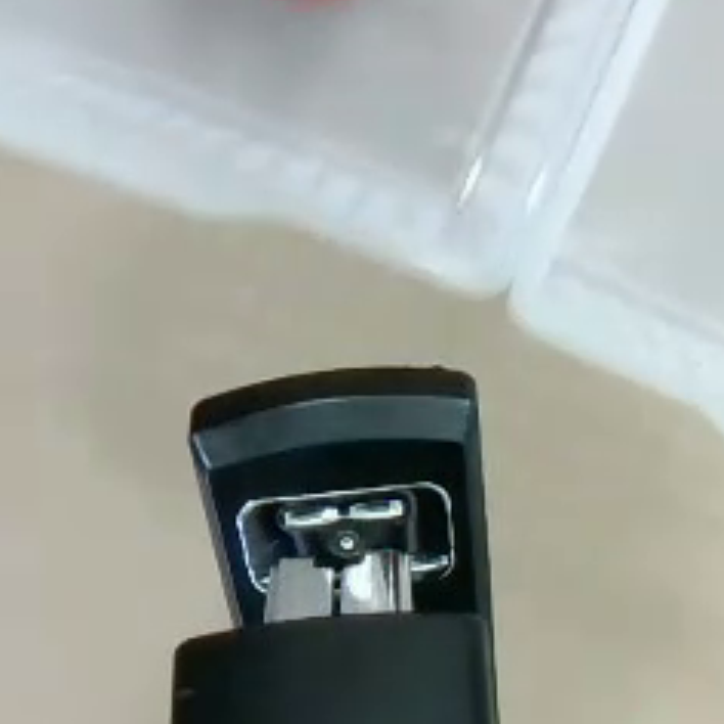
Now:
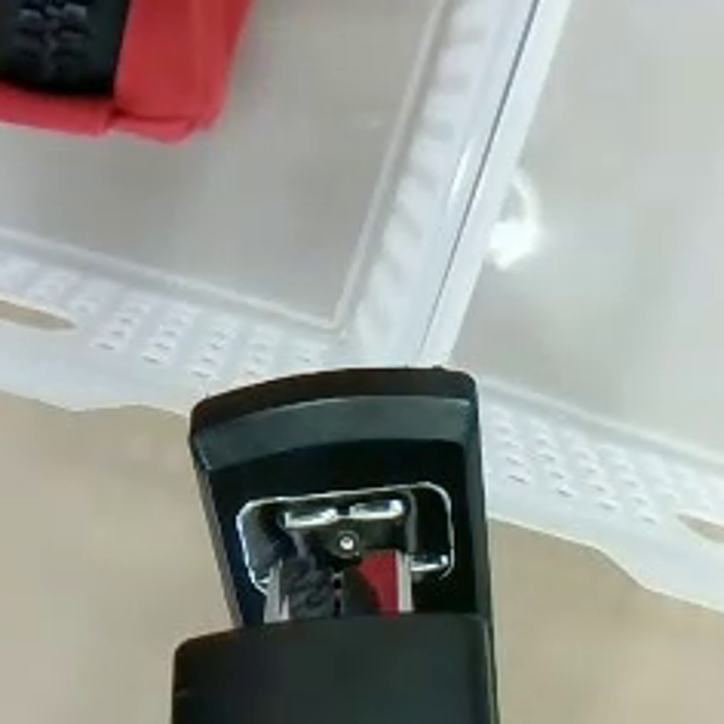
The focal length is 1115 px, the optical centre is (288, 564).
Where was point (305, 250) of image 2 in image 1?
[428, 122]
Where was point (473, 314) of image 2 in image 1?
[585, 199]
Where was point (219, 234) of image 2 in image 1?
[347, 99]
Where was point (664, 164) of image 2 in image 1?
out of view
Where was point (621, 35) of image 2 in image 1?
out of view
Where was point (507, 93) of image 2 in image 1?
out of view
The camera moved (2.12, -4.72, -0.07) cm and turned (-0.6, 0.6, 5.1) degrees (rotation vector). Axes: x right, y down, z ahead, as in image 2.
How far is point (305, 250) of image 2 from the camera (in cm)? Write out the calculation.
Match in image 1: (428, 122)
Lens distortion: too large to triangulate
Depth by eye ≈ 31.0 cm
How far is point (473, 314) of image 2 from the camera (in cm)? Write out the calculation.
Match in image 1: (585, 199)
Lens distortion: too large to triangulate
Depth by eye ≈ 31.2 cm
